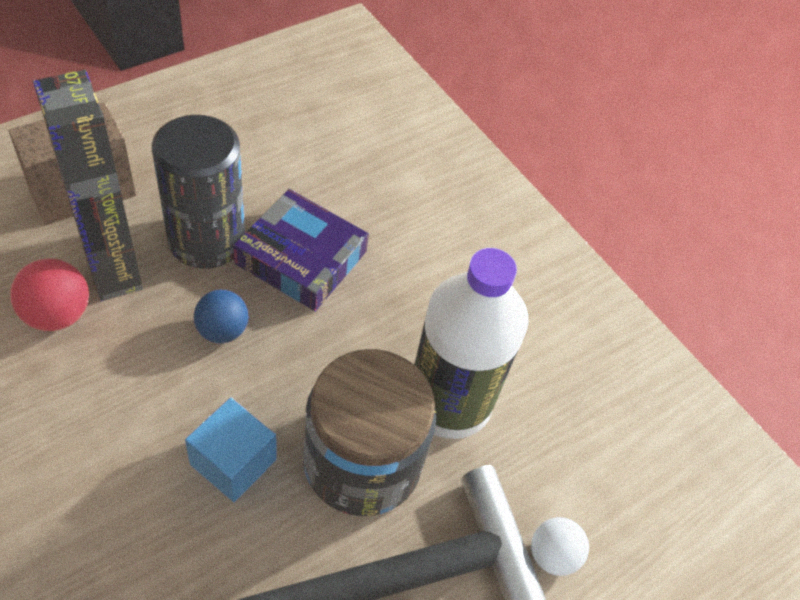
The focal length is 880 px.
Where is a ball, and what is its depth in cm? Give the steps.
Pixel: (220, 316)
Opposite edges: (201, 335), (239, 297)
Span in the image = sqrt((239 - 201)**2 + (335 - 297)**2) = 54 px
True span ~ 4.2 cm
Distance = focal length * true span / span in the image = 880 * 4.2 / 54 = 68.4 cm
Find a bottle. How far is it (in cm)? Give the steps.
Pixel: (471, 342)
Opposite edges: (424, 324), (513, 360)
Span in the image = sqrt((513 - 424)**2 + (360 - 324)**2) = 96 px
True span ~ 6.6 cm
Distance = focal length * true span / span in the image = 880 * 6.6 / 96 = 60.5 cm
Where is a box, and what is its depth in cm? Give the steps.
Pixel: (90, 180)
Opposite edges: (66, 191), (116, 176)
Span in the image = sqrt((116 - 66)**2 + (191 - 176)**2) = 52 px
True span ~ 3.6 cm
Distance = focal length * true span / span in the image = 880 * 3.6 / 52 = 60.9 cm
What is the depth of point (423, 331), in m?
0.623
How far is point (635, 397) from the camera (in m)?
0.728
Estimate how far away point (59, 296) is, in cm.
66.7
